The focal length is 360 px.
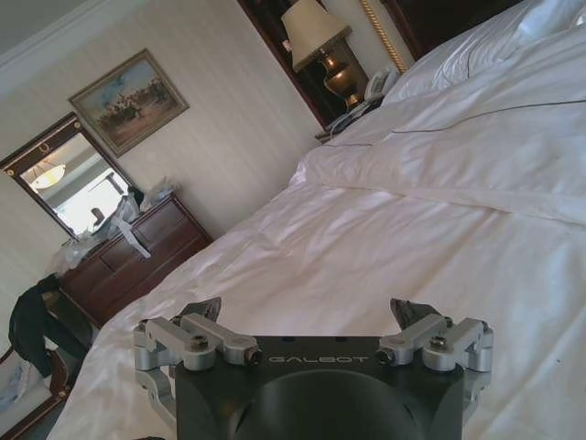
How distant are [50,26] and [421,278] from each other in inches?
143.45

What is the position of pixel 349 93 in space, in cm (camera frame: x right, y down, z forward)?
(39.8, -86.8, 239.1)

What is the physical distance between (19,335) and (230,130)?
2351 mm

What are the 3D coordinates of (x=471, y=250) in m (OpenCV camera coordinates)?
(0.245, 0.037, 0.483)

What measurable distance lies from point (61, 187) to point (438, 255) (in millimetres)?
3368

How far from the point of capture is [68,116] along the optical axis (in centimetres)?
304.0

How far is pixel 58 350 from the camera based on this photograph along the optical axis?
2.565 m

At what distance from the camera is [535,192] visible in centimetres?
45.2

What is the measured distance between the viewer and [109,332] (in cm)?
139.8

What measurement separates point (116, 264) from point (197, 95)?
5.531ft

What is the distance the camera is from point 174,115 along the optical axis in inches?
130.26

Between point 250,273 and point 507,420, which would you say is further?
point 250,273

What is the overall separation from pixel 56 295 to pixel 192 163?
1.577 m

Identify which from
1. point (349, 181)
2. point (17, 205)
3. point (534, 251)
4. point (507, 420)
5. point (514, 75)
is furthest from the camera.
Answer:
point (17, 205)

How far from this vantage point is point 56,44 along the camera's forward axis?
9.769 feet

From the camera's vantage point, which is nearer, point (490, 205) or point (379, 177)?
point (490, 205)

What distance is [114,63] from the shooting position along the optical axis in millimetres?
3123

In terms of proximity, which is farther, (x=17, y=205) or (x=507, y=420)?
(x=17, y=205)

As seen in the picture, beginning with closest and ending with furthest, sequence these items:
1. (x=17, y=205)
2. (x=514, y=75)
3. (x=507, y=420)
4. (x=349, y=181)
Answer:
1. (x=507, y=420)
2. (x=514, y=75)
3. (x=349, y=181)
4. (x=17, y=205)

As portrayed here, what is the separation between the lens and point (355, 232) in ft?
2.459

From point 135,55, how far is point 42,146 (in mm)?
1116

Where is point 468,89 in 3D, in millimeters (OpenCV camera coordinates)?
(418, -313, 834)

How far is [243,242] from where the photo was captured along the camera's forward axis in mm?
1329
